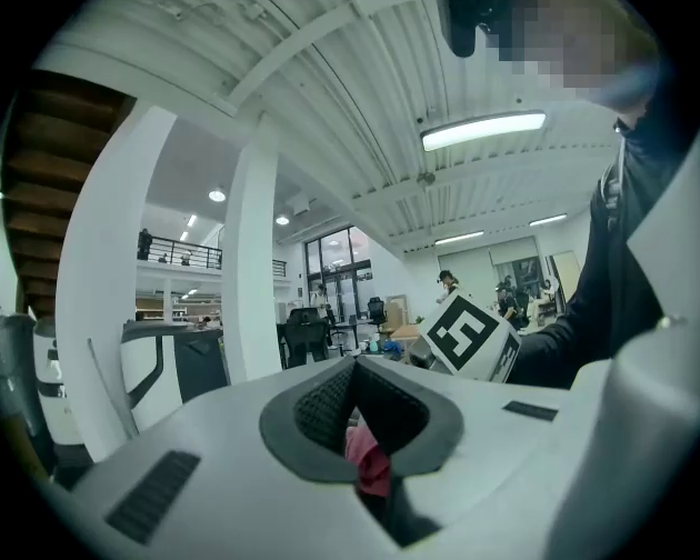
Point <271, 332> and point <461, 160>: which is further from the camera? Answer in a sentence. Between point <461, 160> and point <271, 332>, the one that lies farther from the camera is point <461, 160>.
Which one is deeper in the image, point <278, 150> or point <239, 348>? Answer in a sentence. Given point <239, 348> and point <278, 150>, the farther one from the lens is point <278, 150>.
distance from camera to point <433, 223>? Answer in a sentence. Measured from the camera, point <433, 223> is 3.50 metres away.
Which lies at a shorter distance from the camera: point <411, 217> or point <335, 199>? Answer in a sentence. Between point <335, 199> and point <411, 217>, the nearer to the camera turns out to be point <335, 199>.
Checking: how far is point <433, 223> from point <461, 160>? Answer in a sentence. The Euclidean distance from point <433, 223> to point <461, 160> measures 1.99 metres.
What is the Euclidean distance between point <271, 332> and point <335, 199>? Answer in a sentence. Between point <271, 332> and point <335, 199>, the distance is 1.70 metres.
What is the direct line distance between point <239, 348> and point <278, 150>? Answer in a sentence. The vector from point <239, 348> to point <278, 150> has a length of 1.43 metres.
